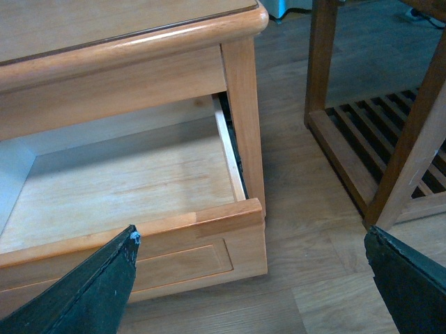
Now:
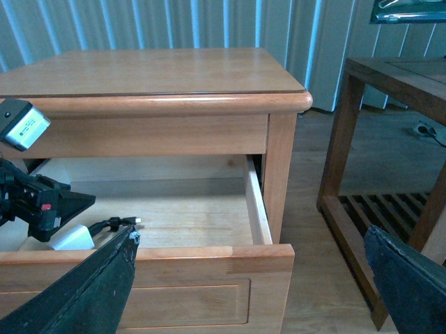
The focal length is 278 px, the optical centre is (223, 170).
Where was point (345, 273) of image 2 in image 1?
[337, 186]
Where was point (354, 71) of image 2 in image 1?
out of view
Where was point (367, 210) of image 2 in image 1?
[356, 118]
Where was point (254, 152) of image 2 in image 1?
[215, 91]
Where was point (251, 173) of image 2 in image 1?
[217, 114]
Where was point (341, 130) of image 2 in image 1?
[320, 35]
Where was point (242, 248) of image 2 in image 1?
[207, 212]
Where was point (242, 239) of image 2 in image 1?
[220, 185]
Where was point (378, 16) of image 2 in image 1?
out of view
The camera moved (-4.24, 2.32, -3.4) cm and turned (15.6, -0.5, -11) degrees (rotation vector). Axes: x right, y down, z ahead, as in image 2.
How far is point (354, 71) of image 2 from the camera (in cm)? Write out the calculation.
In image 1: out of view, so can't triangulate
Depth by eye ≈ 65.3 cm
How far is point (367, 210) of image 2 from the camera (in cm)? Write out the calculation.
In image 1: (356, 118)
Lens distortion: small
Corrected for the turn = (356, 118) rotated by (-15.6, 0.5, 11) degrees = (359, 220)
Parallax in y = 220 − 210 = 10 px
Pixels from centre = 220 − 170 = 50 px
Depth = (focal length × move down − pixels from centre × move ahead) ÷ parallax = (278 × 2.32 − 50 × (-3.4)) ÷ 10 = (644.96 − (-170)) ÷ 10 = 814.96 ÷ 10 = 81.5 cm
